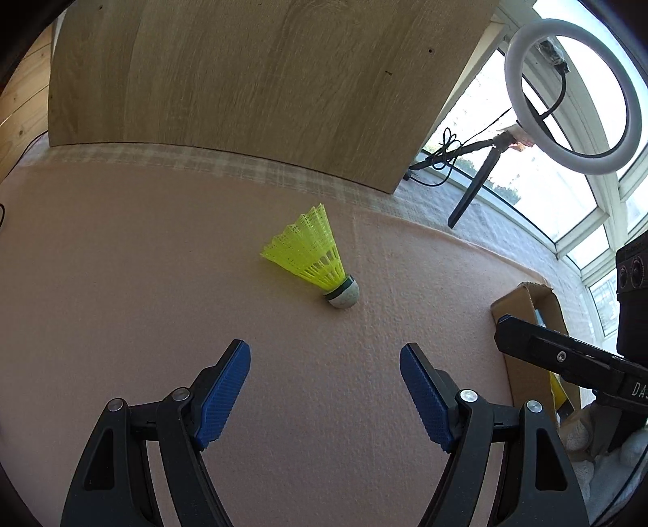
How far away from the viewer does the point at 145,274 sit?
15.6cm

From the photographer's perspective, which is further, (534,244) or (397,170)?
(534,244)

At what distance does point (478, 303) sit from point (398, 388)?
0.611ft

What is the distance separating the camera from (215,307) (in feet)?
0.550

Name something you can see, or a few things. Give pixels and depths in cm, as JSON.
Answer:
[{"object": "pink felt-covered table", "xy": [162, 284], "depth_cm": 15.9}]

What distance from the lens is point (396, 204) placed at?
0.327 metres

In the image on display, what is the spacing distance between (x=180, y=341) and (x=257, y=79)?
259 mm

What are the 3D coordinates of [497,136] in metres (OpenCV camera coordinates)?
(0.282, -0.229, 0.287)

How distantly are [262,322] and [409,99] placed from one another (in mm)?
286

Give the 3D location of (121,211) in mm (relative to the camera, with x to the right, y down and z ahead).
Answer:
(-190, -61, 169)

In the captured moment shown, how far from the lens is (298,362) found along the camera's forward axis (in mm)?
170

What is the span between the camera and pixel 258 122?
0.235 meters

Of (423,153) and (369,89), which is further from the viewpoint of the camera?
(423,153)

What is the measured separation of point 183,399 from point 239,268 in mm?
135

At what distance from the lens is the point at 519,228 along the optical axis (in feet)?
1.863

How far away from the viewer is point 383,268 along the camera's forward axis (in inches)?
9.80

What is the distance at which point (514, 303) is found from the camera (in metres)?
0.255

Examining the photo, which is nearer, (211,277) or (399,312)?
(211,277)
